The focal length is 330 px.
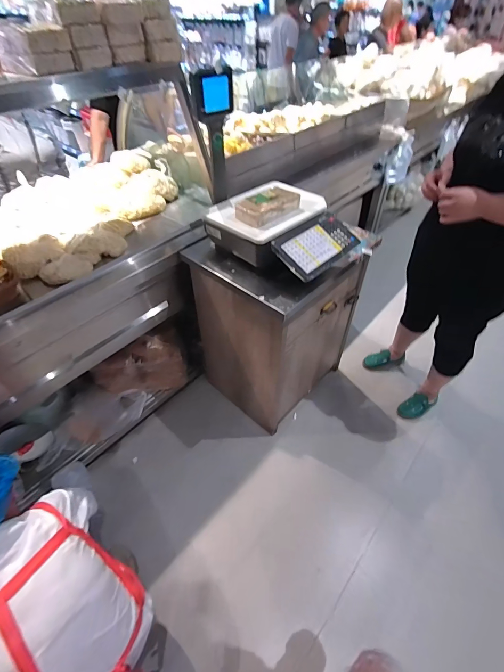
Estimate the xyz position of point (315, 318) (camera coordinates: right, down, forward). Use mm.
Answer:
(235, -64, 1215)

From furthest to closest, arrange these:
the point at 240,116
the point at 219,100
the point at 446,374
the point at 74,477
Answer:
the point at 240,116, the point at 446,374, the point at 74,477, the point at 219,100

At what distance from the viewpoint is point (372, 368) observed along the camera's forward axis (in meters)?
1.821

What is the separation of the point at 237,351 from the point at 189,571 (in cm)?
81.3

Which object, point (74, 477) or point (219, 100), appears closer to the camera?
point (219, 100)

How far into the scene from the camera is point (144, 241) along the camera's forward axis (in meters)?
1.355

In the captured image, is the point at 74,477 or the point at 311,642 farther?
the point at 74,477

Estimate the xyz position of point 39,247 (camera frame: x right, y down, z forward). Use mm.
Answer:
(-725, -303, 1118)

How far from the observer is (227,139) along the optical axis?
142.5 centimetres

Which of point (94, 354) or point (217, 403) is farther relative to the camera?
point (217, 403)

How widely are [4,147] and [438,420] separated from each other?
2.710 meters

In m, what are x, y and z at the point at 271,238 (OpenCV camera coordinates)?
(0.061, -0.305, 1.020)

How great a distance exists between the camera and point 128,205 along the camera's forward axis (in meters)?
1.364

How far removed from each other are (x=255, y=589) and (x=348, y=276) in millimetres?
1170

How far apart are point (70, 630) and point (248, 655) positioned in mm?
613

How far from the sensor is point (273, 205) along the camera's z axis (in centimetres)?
105.4

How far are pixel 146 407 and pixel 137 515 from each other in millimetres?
456

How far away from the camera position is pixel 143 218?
4.514 feet

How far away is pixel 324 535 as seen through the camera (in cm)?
121.0

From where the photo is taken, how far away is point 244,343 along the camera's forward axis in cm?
125.3

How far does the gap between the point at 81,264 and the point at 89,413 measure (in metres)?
0.697

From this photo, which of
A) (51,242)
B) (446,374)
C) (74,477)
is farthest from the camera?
(446,374)

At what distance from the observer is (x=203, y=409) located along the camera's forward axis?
157.4 cm
